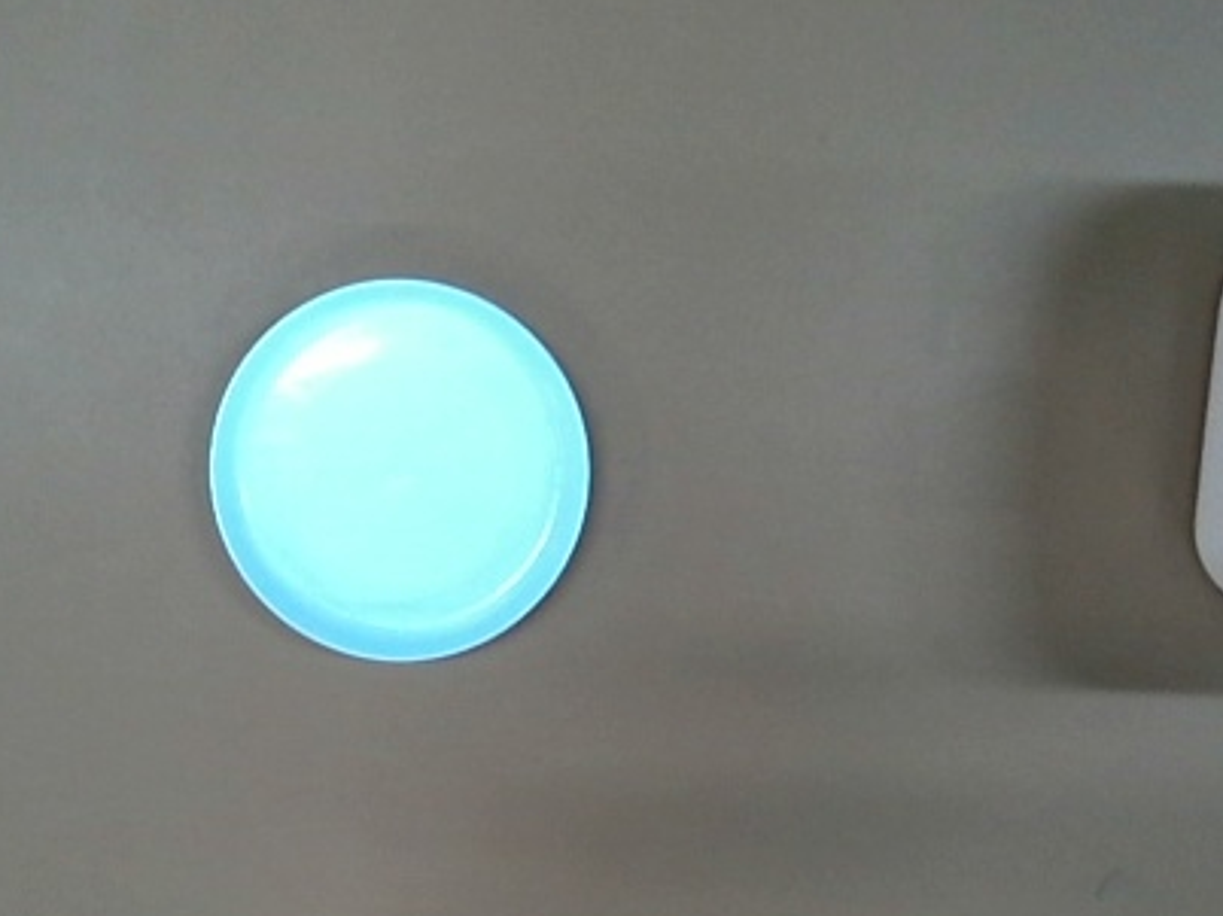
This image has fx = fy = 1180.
### how wide is the blue plate near (397, 439), more than 0.12m?
a) No
b) Yes
b

